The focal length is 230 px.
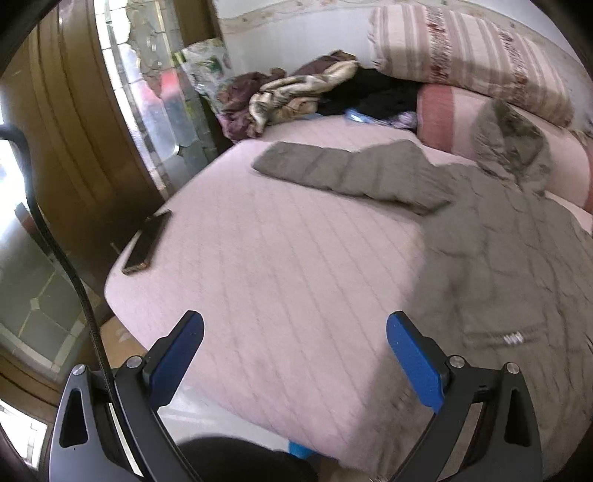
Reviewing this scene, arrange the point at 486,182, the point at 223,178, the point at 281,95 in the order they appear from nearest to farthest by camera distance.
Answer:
1. the point at 486,182
2. the point at 223,178
3. the point at 281,95

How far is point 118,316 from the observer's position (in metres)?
0.30

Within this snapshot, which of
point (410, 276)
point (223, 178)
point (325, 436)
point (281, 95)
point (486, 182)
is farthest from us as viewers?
point (281, 95)

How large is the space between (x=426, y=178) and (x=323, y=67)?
0.63 m

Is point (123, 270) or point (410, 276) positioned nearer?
point (410, 276)

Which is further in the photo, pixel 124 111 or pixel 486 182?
pixel 124 111

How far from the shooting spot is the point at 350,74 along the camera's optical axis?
59.8cm

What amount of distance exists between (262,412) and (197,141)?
1.03m

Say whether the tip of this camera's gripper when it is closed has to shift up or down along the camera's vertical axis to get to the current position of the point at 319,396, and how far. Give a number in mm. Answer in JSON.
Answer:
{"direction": "down", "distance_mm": 116}

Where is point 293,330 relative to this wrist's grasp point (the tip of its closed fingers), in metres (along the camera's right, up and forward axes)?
(-0.003, -0.060, 0.118)

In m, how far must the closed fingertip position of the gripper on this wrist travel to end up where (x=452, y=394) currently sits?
0.10

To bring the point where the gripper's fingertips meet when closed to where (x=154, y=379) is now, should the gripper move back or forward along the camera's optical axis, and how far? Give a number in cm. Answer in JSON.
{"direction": "back", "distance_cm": 7.4}

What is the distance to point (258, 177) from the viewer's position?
1.628ft

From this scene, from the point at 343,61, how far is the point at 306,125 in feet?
1.00

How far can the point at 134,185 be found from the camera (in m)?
0.71

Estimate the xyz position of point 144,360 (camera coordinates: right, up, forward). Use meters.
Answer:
(-0.056, -0.042, 0.062)

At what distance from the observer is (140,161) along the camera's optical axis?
699 millimetres

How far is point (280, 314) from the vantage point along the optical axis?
10.44 inches

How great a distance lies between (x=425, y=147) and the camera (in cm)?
54.2

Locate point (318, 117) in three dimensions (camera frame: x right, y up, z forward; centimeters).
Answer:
(7.5, 45.1, 69.9)

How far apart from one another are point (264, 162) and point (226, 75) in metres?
0.66

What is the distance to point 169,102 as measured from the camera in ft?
2.25

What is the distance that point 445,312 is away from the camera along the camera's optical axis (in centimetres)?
19.9

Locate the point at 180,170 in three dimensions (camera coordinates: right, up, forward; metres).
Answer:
(-0.515, 0.340, 0.878)

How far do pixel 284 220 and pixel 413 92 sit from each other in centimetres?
65.0

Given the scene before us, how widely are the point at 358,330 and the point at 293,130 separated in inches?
24.75

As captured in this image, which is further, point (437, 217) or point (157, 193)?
point (157, 193)
